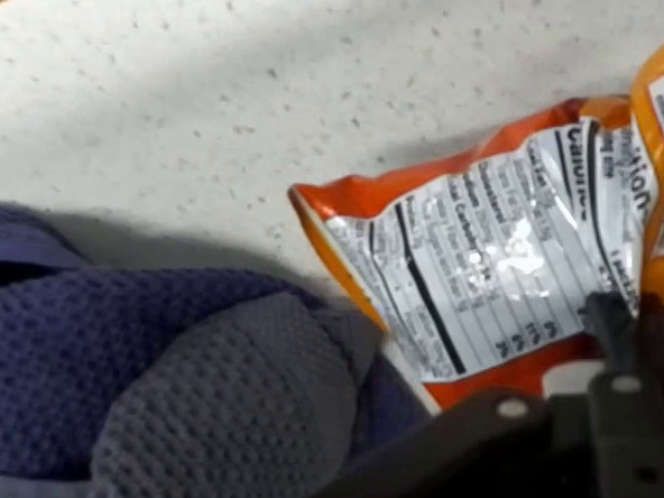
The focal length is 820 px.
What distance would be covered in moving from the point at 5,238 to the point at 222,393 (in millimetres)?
92

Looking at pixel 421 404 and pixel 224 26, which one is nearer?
pixel 224 26

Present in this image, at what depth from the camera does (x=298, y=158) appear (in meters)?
0.26

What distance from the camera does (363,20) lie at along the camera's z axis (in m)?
0.23

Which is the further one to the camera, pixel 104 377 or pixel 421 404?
pixel 421 404

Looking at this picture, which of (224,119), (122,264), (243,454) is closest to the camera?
(243,454)

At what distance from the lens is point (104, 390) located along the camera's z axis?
0.25 meters

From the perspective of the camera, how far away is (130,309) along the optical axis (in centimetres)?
25.2

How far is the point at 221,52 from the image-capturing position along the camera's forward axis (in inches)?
9.91

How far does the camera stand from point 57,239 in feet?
0.98

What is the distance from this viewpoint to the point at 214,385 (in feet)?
0.79

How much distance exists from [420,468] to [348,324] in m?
0.16

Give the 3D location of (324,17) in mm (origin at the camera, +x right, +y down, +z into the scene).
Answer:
(-1, -65, 235)

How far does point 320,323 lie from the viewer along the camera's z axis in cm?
26.2

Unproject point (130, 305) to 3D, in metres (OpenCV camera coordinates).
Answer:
(-0.057, 0.017, 0.252)

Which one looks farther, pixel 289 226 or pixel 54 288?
pixel 289 226

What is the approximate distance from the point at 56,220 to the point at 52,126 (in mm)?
37

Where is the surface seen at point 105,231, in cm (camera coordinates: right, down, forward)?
(-7.7, -0.6, 30.5)

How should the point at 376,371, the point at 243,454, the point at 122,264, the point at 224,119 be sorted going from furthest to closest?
the point at 122,264
the point at 376,371
the point at 224,119
the point at 243,454

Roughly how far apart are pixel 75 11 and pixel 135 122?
0.04 m

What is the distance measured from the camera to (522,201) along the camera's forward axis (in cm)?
15.6

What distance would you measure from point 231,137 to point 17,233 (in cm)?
7.9

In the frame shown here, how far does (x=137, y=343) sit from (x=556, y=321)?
140 millimetres
